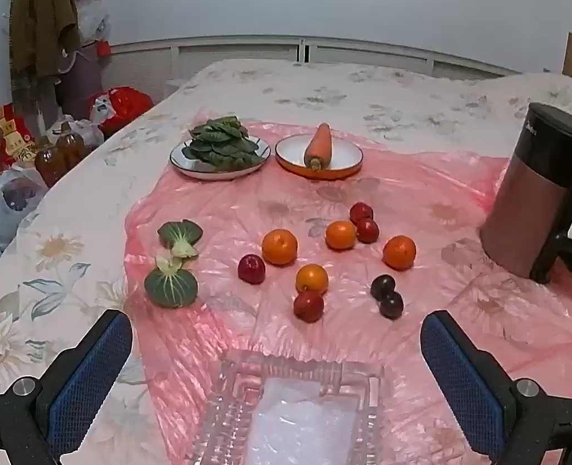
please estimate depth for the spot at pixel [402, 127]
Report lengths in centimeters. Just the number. 83.4
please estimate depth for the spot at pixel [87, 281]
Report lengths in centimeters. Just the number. 37.7
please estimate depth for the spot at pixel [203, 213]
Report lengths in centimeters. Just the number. 49.0
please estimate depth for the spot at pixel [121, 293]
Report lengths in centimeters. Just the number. 36.6
